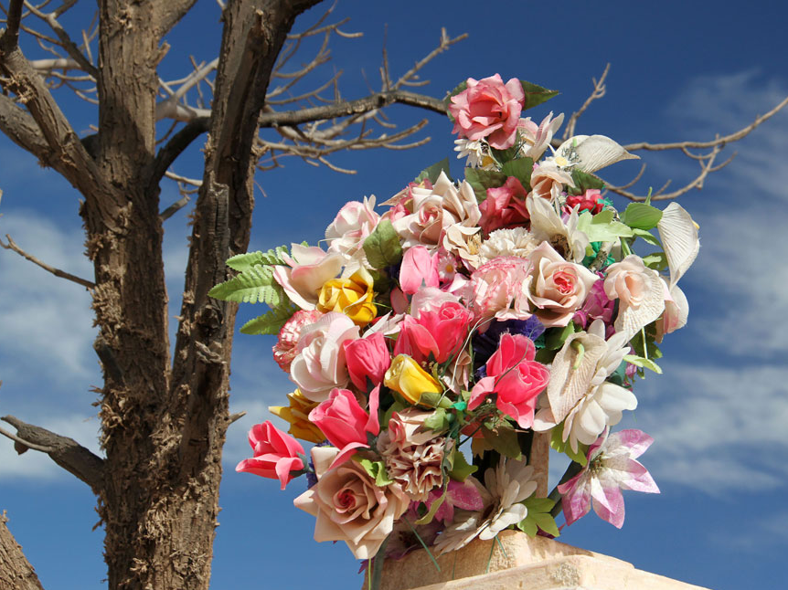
- For this image, determine the depth of the concrete base. (in meters) Answer in JSON.
- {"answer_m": 1.21}
- Range to the artificial flower arrangement in meters? Answer in JSON.
- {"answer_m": 1.25}
- How long would a straight line from the pink rose located at (351, 505) to the purple flower located at (608, 478) be in meters? Answer in JSON.
- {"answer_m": 0.31}
- Using depth, how far is pixel (433, 448) from the concrete base located at (521, 572) in meters? Answer in JSON.
- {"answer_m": 0.16}
- distance from pixel (530, 285) to the artificial flower arrangement located at (470, 338) in meters? Answer in JSON.
- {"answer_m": 0.10}
- please estimate depth for the pink rose located at (351, 505)
(in meters) Answer in JSON.
- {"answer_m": 1.22}
